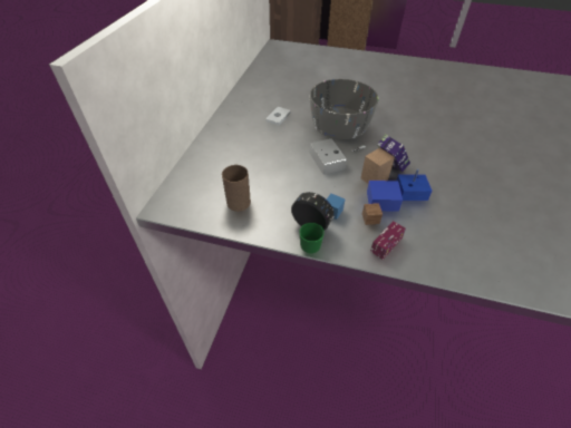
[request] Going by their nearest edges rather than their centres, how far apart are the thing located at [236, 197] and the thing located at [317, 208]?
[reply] 10.3 cm
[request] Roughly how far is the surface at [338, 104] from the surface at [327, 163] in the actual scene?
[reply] 30.0 cm
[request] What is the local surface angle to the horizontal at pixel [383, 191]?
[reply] 0 deg
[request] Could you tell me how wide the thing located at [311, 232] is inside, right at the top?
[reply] 4.5 cm
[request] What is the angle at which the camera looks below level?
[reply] 48 deg
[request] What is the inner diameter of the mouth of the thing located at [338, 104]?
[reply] 17.7 cm
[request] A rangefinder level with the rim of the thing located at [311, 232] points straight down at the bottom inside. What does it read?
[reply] 3.7 cm
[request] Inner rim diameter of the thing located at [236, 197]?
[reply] 5.3 cm
